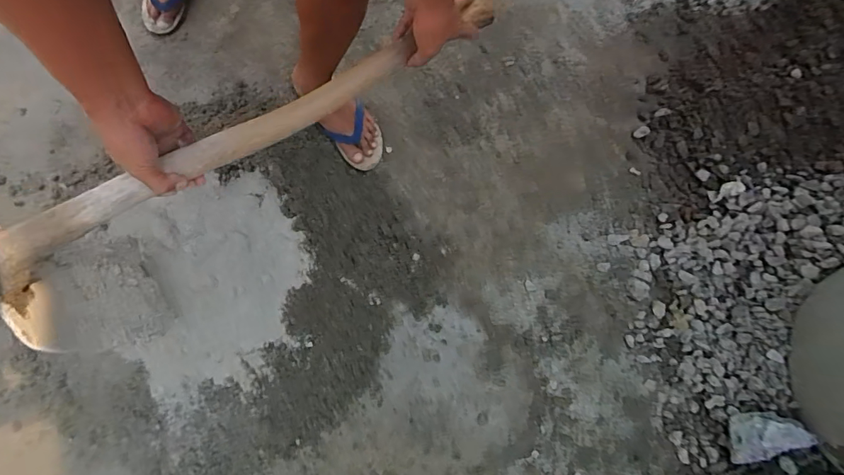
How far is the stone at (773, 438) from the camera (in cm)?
79.9
